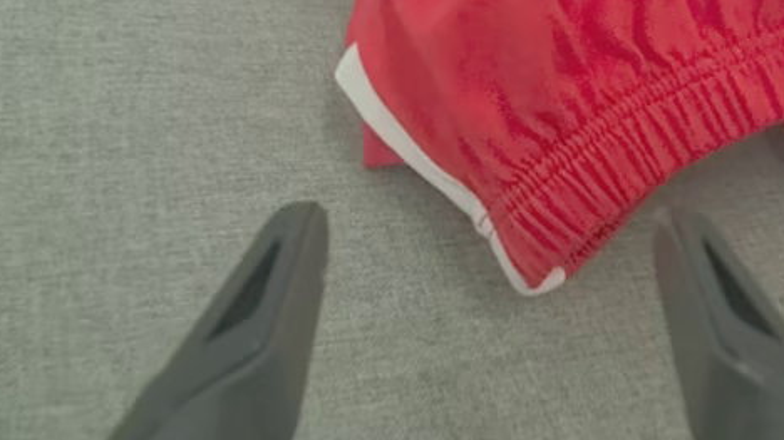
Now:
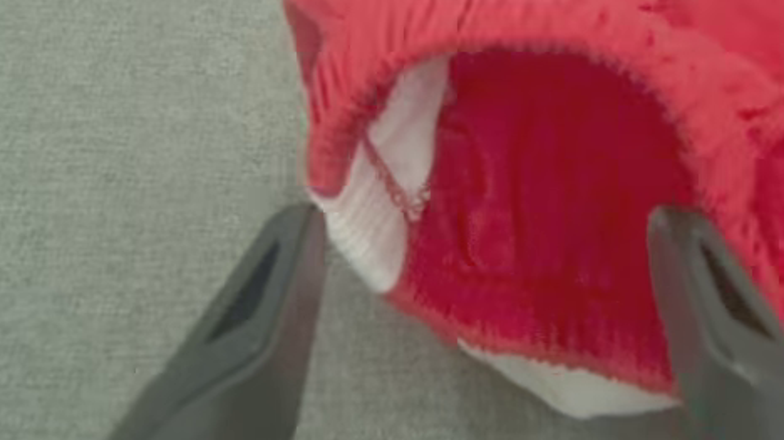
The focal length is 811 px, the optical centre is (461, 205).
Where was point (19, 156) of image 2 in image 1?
out of view
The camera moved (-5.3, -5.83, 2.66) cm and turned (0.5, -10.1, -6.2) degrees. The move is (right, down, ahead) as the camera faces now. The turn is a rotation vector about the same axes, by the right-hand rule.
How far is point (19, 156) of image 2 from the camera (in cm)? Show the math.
In image 1: out of view, so can't triangulate
Depth by eye ≈ 18.1 cm
